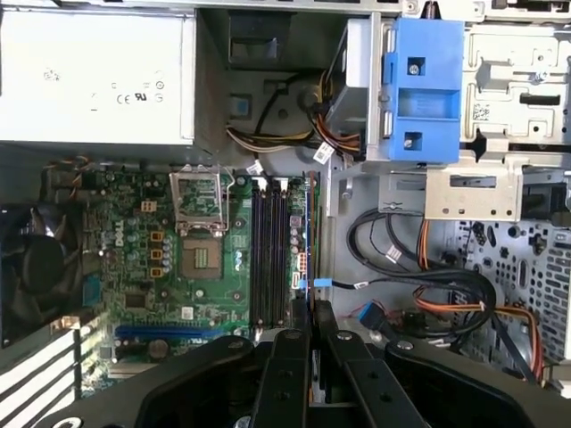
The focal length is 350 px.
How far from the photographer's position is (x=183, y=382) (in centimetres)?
9.0

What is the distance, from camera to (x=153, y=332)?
0.356 m

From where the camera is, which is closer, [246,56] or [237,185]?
[246,56]

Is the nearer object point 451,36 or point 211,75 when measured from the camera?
point 451,36

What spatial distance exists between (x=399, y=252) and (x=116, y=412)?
332 millimetres

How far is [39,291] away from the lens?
0.843 ft

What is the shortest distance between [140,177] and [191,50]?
0.179 meters

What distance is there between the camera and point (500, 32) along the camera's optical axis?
0.695 feet

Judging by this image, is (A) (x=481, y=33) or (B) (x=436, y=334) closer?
(A) (x=481, y=33)

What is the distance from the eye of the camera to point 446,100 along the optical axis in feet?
0.689

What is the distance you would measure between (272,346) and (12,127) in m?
0.211

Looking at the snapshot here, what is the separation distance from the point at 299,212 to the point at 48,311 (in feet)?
0.751

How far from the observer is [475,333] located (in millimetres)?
331

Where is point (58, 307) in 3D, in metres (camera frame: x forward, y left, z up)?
(0.279, 0.182, -0.071)

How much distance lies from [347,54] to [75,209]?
249mm

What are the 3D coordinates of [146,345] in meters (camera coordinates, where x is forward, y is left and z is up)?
(0.362, 0.144, -0.132)

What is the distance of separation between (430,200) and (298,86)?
20.6 centimetres

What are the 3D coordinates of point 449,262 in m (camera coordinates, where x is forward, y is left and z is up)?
(0.373, -0.173, -0.047)

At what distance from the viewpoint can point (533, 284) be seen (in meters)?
0.260

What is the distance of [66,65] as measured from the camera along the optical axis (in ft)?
0.687

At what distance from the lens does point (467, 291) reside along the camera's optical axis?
1.085ft

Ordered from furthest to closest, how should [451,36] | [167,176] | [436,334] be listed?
[167,176] > [436,334] > [451,36]

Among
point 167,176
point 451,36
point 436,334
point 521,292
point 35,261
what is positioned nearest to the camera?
point 451,36
